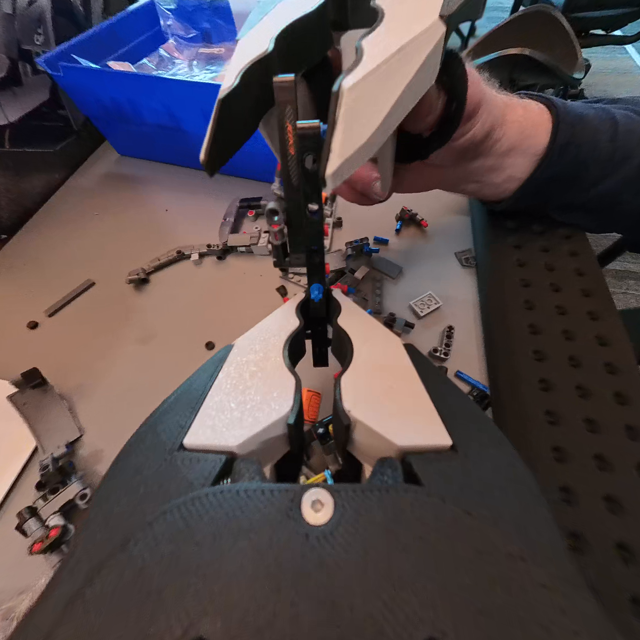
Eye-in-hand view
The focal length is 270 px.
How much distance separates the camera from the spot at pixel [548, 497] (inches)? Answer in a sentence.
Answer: Looking through the camera, the spot at pixel [548, 497] is about 6.1 inches away.
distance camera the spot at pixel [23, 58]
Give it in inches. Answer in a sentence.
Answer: Measured from the camera, the spot at pixel [23, 58] is 11.5 inches away.
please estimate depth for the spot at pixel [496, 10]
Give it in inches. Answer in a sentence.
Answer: From the viewpoint of this photo, the spot at pixel [496, 10] is 84.3 inches away.
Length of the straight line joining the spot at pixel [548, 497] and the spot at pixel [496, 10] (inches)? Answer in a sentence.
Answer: A string stretched from the spot at pixel [548, 497] to the spot at pixel [496, 10] would measure 137.4 inches.
